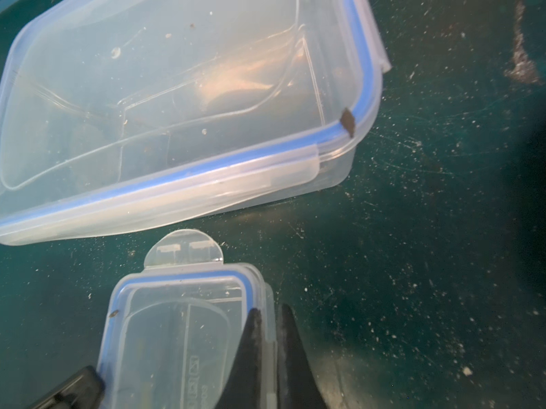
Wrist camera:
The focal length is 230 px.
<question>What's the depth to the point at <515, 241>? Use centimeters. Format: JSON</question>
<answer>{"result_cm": 12.7}</answer>
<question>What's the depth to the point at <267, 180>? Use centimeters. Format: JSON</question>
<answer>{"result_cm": 9.0}</answer>
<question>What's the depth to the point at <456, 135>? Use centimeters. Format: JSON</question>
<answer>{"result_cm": 14.4}</answer>
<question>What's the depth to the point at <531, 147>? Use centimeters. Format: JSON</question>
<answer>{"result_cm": 13.3}</answer>
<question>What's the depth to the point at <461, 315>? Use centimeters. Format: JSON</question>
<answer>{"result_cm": 12.8}</answer>
